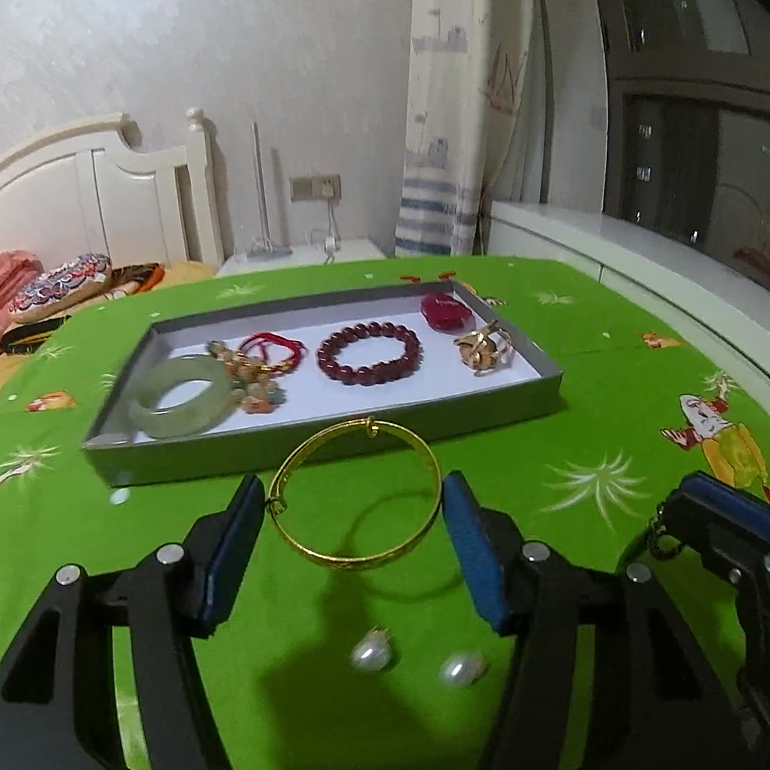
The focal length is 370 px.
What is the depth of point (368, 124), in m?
1.018
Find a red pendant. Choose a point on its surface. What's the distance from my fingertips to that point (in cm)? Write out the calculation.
Where the fingertips would meet: at (353, 485), depth ≈ 13.1 cm
Red pendant: at (446, 309), depth ≈ 30.2 cm
Ahead = object depth - fingertip depth = 30.2 - 13.1 = 17.1 cm
Right of the fingertips ≈ 7.8 cm
Down from the fingertips ≈ -10.1 cm
Straight-line distance = √(ahead² + right² + down²) = √(17.1² + 7.8² + (-10.1)²) = 21.3 cm
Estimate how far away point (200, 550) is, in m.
0.073
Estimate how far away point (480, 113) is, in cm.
57.8
